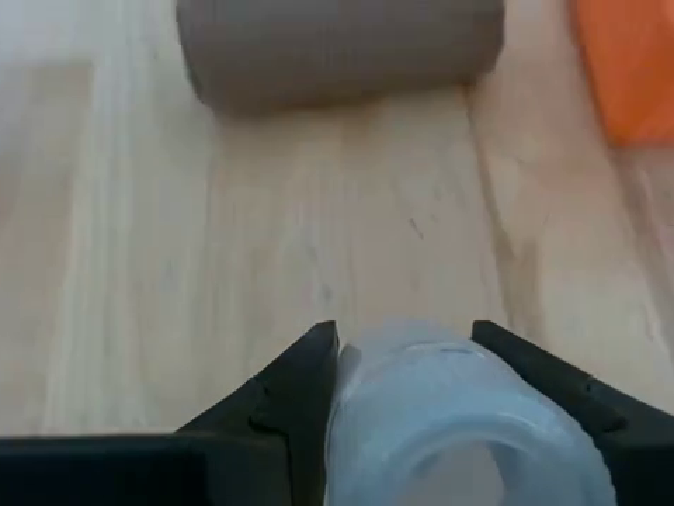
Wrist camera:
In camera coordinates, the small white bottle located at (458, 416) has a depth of 6.6 cm.
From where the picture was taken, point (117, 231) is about 15.3 cm away.
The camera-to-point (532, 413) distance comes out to 7.0 cm.
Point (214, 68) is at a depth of 15.1 cm.
